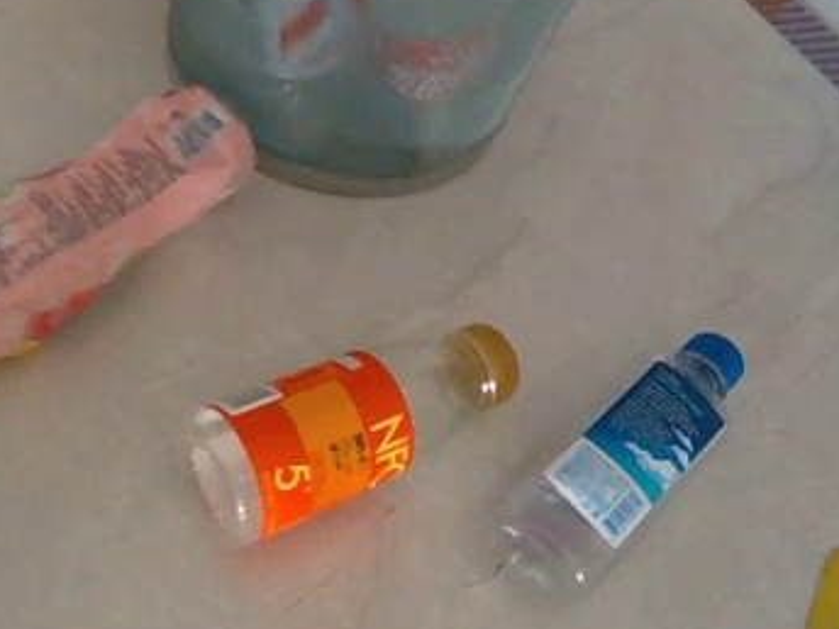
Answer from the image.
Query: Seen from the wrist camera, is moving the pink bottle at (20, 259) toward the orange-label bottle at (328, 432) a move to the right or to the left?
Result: right
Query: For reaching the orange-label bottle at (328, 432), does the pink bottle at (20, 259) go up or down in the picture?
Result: down
